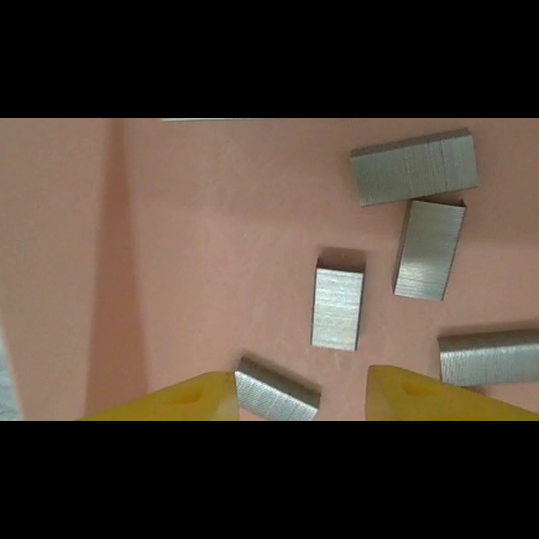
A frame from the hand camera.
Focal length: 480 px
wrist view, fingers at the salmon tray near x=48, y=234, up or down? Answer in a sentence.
Nudge it up.
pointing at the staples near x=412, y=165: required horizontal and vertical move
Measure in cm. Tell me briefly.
About 2.5 cm to the right and 3.4 cm up.
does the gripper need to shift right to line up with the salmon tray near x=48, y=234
nope
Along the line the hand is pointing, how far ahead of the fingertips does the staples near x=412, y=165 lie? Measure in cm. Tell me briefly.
The staples near x=412, y=165: 3.3 cm.
